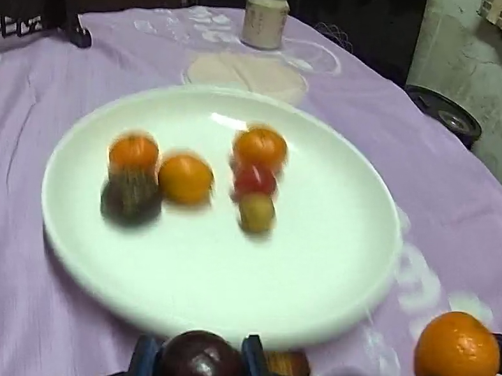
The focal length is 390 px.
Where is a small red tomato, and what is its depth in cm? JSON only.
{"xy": [258, 179], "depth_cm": 27.6}
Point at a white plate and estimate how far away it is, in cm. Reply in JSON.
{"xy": [297, 285], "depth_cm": 24.6}
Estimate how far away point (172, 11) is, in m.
0.631
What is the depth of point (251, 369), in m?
0.103
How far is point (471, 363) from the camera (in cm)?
11.8
